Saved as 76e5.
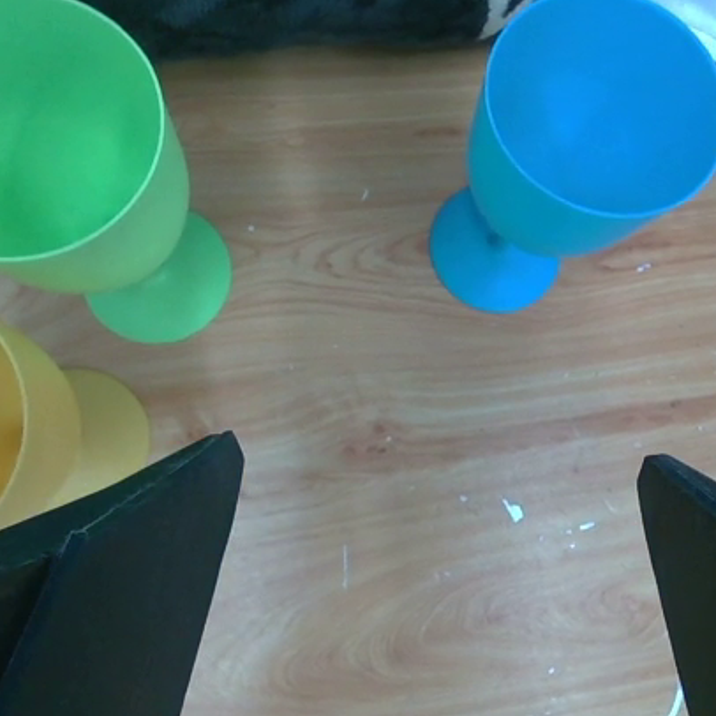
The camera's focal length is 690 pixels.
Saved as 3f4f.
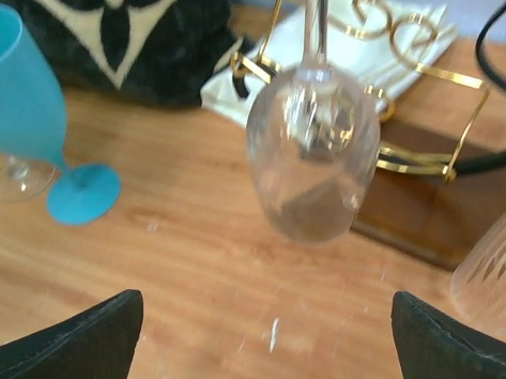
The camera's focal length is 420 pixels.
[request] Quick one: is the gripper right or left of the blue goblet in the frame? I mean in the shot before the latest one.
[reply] left
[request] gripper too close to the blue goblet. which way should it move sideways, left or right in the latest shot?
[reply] right
